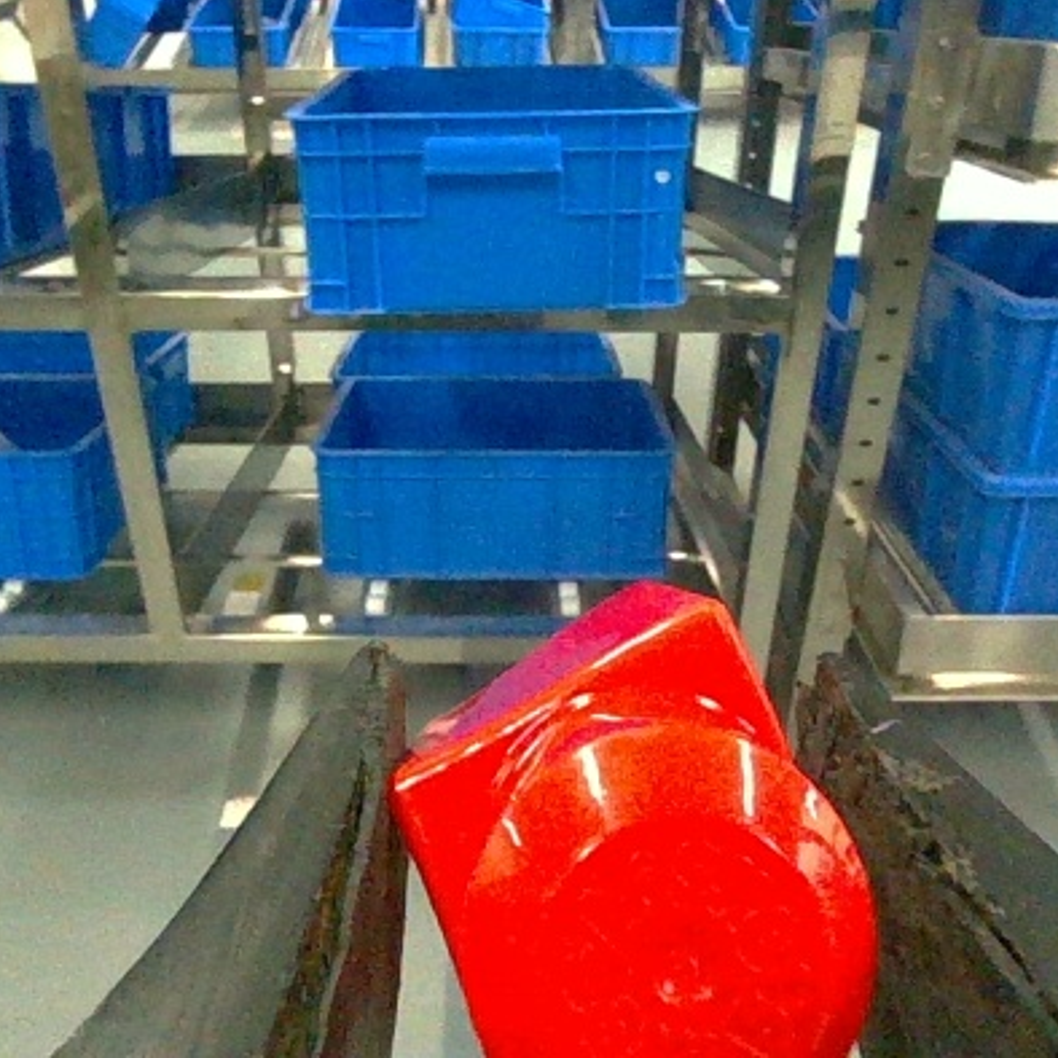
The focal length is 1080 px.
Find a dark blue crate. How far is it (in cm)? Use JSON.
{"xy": [1019, 546], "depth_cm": 106.9}
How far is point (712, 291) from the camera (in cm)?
101.2
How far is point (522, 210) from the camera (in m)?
0.87
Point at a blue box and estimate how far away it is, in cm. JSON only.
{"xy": [28, 514], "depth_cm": 126.4}
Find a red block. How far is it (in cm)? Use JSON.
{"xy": [648, 890], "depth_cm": 7.0}
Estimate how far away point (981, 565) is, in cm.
108.8
